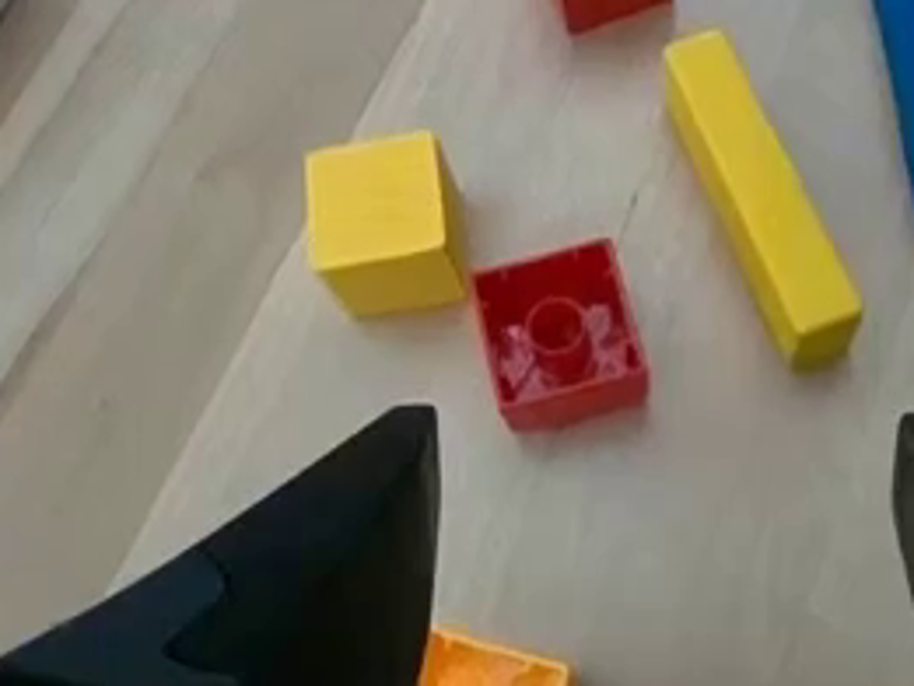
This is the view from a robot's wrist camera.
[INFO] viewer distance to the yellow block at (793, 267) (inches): 9.2
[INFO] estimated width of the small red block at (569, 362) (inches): 1.2
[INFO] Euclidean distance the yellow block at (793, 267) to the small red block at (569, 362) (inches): 2.0
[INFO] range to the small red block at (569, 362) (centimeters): 23.7
